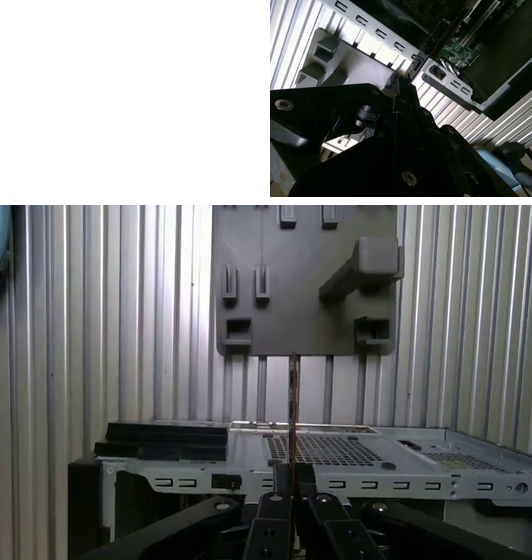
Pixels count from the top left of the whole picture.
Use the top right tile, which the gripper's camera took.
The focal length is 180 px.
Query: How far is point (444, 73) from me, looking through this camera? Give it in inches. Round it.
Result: The depth is 8 in.
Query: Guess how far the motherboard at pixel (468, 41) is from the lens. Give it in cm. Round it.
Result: The camera is 33 cm from the motherboard at pixel (468, 41).
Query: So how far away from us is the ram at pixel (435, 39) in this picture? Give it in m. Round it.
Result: Roughly 0.15 m from the viewpoint.
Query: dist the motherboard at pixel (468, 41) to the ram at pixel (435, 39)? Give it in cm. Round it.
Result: My estimate is 21 cm.
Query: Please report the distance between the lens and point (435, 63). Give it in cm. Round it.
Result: Maybe 20 cm.
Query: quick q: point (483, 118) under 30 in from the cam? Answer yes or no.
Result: Yes.
